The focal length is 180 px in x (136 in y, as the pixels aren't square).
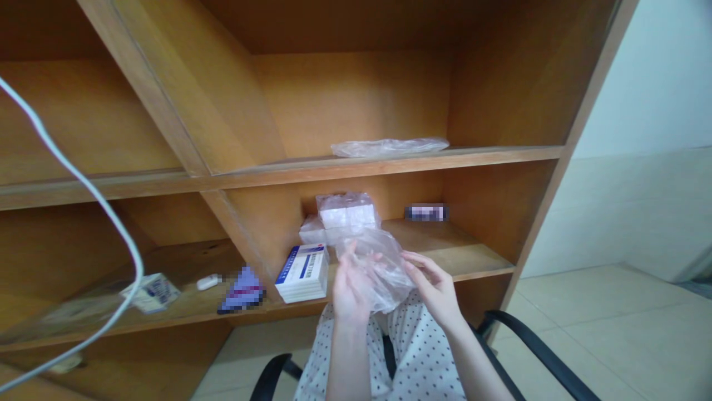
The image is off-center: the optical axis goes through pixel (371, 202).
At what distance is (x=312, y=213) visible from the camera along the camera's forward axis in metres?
0.637

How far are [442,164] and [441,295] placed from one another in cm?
24.3

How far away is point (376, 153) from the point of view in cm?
35.8

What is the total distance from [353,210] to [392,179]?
226 millimetres

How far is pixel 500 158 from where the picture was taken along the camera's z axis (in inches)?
10.93

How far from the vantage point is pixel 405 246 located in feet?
1.772

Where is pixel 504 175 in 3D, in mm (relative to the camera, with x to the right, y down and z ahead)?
(292, -80, 398)

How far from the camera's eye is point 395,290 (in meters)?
0.292

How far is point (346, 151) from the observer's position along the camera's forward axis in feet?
1.145

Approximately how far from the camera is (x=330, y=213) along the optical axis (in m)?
0.498

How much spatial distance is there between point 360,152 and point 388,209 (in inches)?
15.36

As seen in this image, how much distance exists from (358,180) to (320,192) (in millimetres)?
143

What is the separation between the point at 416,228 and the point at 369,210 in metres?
0.227

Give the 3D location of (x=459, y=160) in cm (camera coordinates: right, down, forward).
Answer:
(12.9, -8.2, 26.5)

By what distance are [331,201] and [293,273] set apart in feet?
0.834

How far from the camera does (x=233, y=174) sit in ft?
0.757

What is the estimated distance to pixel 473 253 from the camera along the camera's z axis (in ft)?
1.525

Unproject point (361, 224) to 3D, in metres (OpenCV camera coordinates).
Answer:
(-0.030, 0.086, 0.536)
